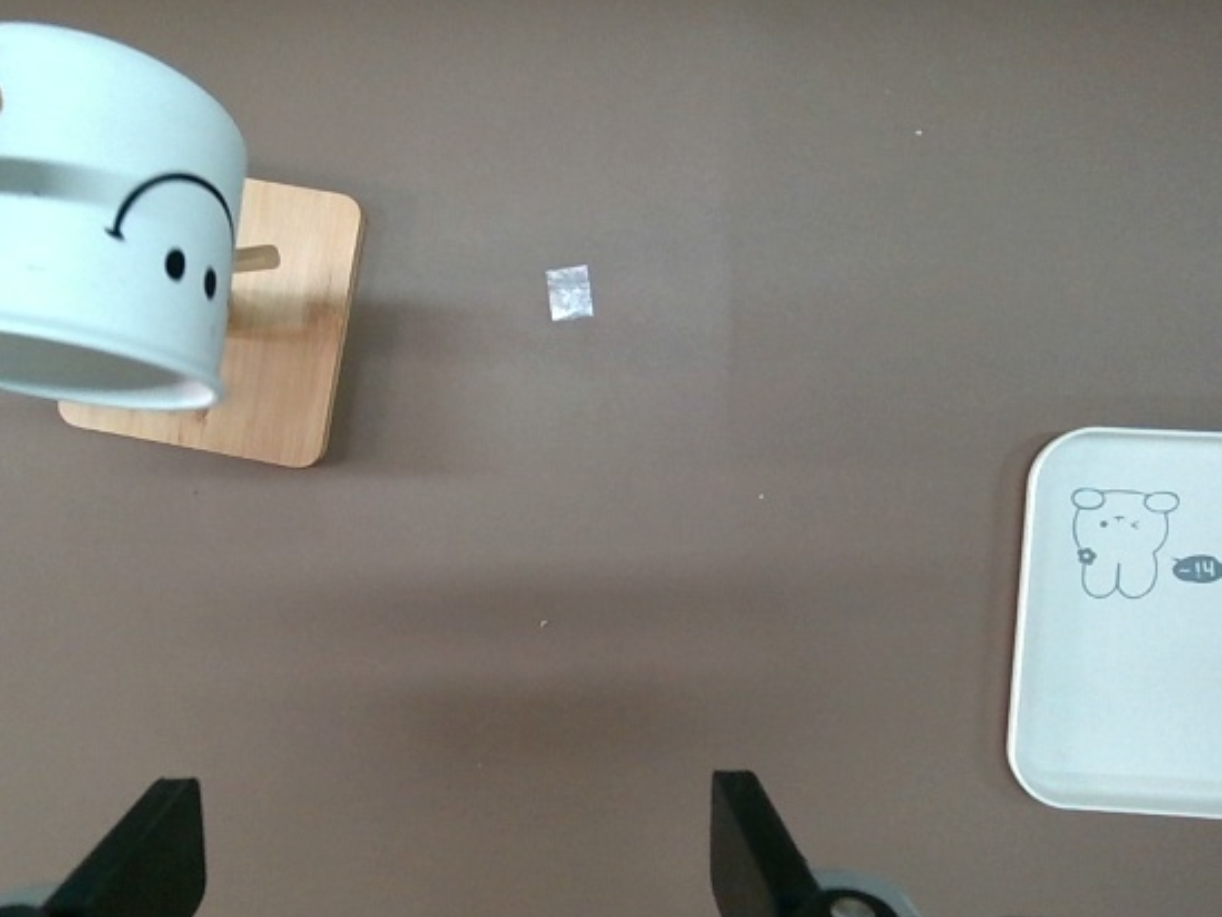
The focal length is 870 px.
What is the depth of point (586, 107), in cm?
49.2
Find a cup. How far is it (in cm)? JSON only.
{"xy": [56, 259], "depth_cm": 21.6}
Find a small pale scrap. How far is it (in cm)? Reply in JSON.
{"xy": [570, 301], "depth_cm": 49.8}
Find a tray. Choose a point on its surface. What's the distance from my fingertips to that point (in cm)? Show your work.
Where the fingertips would meet: pixel (462, 794), depth ≈ 16.4 cm
Tray: pixel (1116, 702), depth ≈ 49.2 cm
Ahead = object depth − fingertip depth = 49.2 − 16.4 = 32.8 cm
Right of the fingertips ≈ 35.5 cm
Down from the fingertips ≈ 7.2 cm
Total distance = √(ahead² + right² + down²) = √(32.8² + 35.5² + 7.2²) = 48.9 cm
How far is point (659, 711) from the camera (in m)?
0.508
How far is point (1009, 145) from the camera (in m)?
0.481
